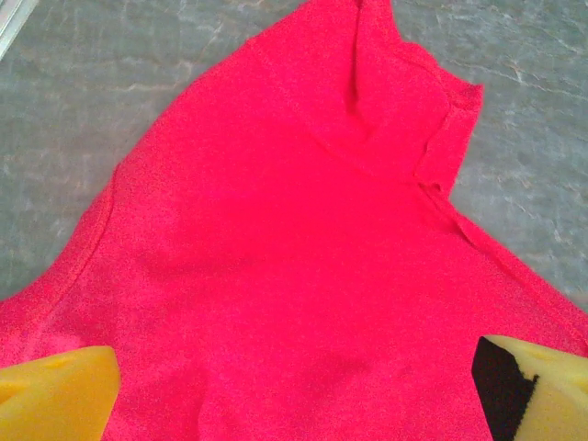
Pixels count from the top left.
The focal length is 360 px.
The sleeve near [413, 101] lies at roughly 29.2 centimeters from the camera.
Straight-line distance, the sleeve near [413, 101] to the spot at pixel [546, 56]: 13.7 centimeters.
The spot at pixel [74, 98] appears at a camera distance of 27.5 centimeters.
The depth of the spot at pixel [317, 139] is 28.3 centimeters.
From the viewpoint of this photo, the spot at pixel [424, 349] is 27.9 centimeters away.
